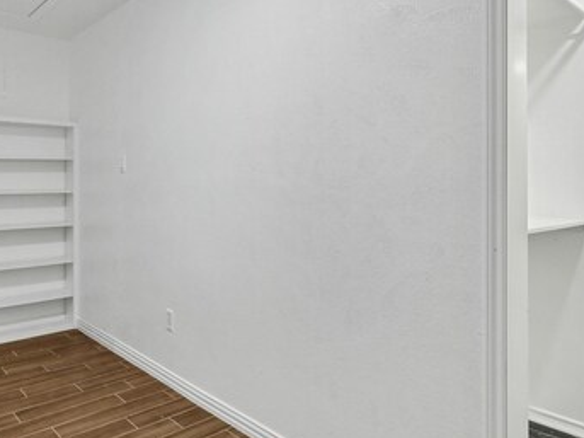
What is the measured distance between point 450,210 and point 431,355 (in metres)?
0.49

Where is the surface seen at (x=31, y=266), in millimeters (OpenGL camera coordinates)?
(-2048, -362, -4026)

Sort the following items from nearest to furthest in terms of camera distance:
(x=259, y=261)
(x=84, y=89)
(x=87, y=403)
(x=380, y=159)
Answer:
(x=380, y=159) → (x=259, y=261) → (x=87, y=403) → (x=84, y=89)

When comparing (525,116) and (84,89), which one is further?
(84,89)

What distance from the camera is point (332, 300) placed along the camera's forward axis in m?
2.07

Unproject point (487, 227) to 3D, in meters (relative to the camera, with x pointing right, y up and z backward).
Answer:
(0.60, -0.02, -1.56)

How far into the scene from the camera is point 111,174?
146 inches

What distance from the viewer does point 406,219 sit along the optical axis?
1.78 meters

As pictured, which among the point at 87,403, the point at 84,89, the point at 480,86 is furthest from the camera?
the point at 84,89

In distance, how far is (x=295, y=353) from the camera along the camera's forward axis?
2.26m

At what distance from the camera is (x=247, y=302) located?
8.19ft

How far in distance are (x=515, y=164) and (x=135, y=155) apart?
2.54 m

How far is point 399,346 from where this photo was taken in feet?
6.02

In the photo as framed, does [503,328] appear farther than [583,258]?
No

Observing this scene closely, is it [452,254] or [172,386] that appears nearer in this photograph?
[452,254]

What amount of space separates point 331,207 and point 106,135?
2.38 meters

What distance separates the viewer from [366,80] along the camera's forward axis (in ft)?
6.13

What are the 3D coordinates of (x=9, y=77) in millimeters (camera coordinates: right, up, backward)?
(-2315, 1163, -4041)

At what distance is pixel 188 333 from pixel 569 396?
1992 millimetres

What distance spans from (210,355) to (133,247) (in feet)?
3.47

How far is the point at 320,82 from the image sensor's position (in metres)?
2.05

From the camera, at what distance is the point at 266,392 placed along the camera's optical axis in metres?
2.43

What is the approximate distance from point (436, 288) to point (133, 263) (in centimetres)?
233
